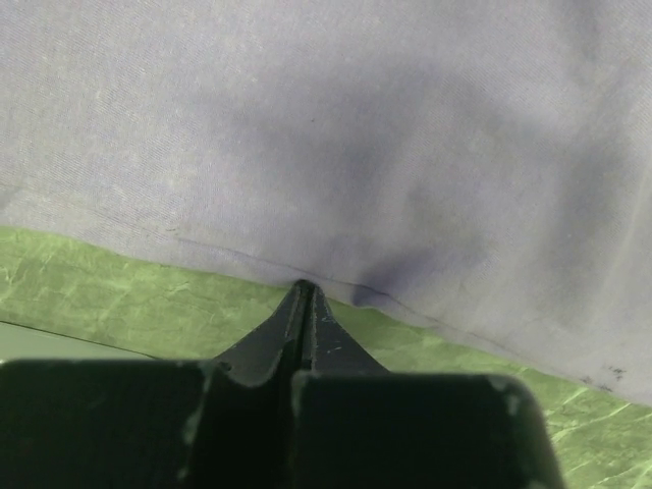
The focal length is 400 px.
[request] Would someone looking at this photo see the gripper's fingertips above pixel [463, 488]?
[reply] Yes.
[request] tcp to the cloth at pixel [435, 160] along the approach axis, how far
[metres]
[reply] Approximately 0.028 metres.
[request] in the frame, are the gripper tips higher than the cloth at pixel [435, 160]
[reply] No.
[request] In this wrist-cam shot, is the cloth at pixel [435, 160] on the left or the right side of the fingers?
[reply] Right.
